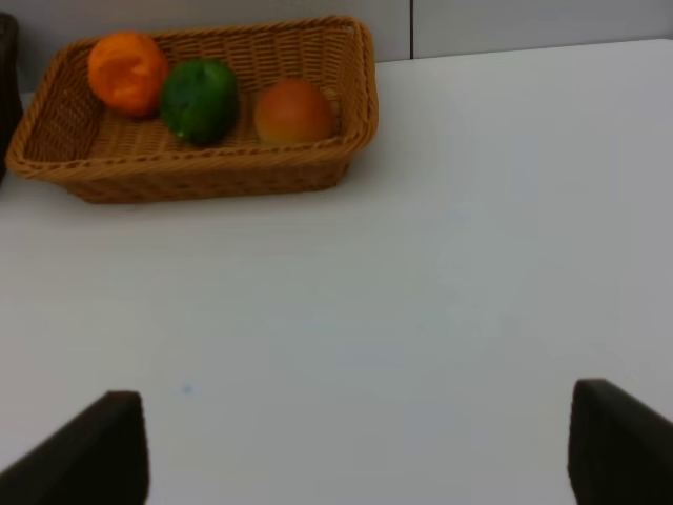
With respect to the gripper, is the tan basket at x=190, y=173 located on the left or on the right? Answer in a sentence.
Relative to the end effector, the tan basket at x=190, y=173 falls on the left.
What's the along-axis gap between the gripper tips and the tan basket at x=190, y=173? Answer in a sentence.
The forward distance from the fingertips along the gripper's axis to the tan basket at x=190, y=173 is 0.37 meters.
